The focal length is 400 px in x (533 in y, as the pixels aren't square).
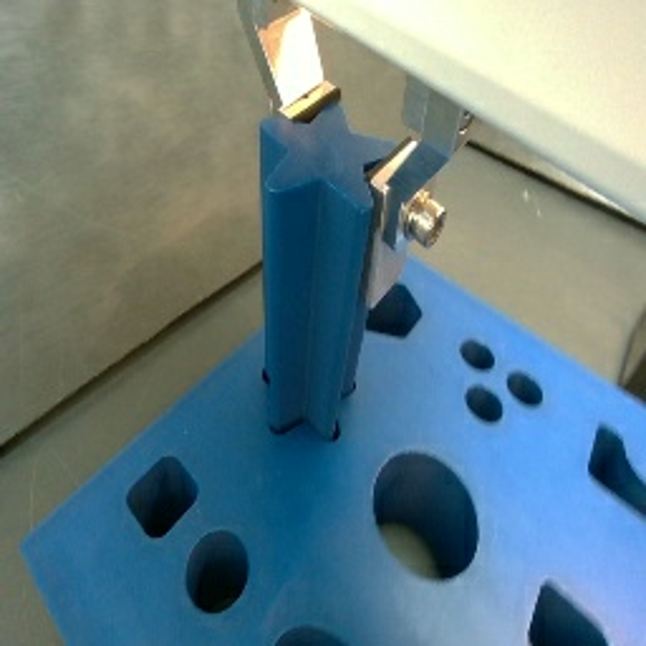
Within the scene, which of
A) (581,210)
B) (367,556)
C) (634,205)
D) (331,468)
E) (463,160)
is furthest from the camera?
(463,160)

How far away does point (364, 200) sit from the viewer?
10.6 centimetres

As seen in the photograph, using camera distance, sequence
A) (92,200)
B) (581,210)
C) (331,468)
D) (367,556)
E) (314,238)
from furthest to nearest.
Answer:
1. (581,210)
2. (92,200)
3. (331,468)
4. (367,556)
5. (314,238)

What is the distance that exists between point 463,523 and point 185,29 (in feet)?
1.02

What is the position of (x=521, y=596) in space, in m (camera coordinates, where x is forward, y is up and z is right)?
(0.143, -0.075, 0.075)

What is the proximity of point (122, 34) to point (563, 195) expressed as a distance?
459 millimetres

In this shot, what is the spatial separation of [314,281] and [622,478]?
169mm

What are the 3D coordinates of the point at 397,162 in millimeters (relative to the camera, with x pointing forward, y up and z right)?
(115, 36, 24)

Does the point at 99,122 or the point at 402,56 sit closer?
the point at 402,56

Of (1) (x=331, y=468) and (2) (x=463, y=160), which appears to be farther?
(2) (x=463, y=160)

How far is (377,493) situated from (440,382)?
0.185 ft

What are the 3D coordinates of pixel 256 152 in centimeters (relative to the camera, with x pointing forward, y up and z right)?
(33.0, 10.9, -5.0)

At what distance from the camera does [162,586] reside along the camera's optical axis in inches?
5.39

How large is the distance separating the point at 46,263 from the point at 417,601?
0.784 ft

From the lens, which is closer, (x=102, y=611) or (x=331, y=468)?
(x=102, y=611)

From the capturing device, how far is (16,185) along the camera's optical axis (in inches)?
8.87

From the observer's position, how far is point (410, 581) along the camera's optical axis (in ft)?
0.47

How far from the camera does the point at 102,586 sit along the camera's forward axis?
13.5cm

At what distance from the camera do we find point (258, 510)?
6.13 inches

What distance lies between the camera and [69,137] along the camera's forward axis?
0.801 feet

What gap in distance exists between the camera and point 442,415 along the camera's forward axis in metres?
0.19

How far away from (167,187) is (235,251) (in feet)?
0.20

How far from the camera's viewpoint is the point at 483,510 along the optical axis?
162mm
